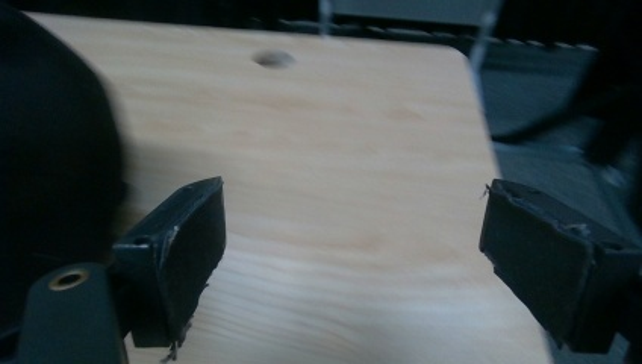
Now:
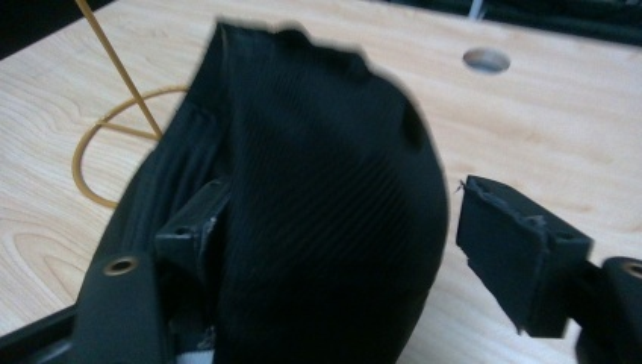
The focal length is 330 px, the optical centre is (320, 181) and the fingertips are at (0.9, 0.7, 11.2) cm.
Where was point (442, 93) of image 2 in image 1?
[233, 85]
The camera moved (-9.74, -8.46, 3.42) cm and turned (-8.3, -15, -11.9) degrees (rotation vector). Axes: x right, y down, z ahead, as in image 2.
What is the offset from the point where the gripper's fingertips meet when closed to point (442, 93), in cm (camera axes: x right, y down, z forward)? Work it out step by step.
Match in image 1: (233, 85)
Lens distortion: small
Corrected for the turn = (233, 85) rotated by (8.3, 15, 11.9) degrees = (346, 26)
Shift in x = 346 − 442 = -96 px
Pixels from centre = 346 − 320 = 26 px
Depth = (focal length × move right − pixels from centre × move ahead) / shift = (330 × (-9.74) − 26 × 3.42) / (-96) = (-3214.2 − 88.92) / (-96) = -3303.12 / (-96) = 34.4 cm
Right of the camera = (x − centre x) × depth / focal length = (442 − 320) × 34.4 / 330 = 12.7 cm
Down from the camera = (y − centre y) × depth / focal length = (93 − 181) × 34.4 / 330 = -9.2 cm
From the fingertips = (right, down, depth) − fingertips = (12.7, -9.2, 34.4) − (0.9, 0.7, 11.2) = (11.8, -9.9, 23.2) cm
Between the fingers? no
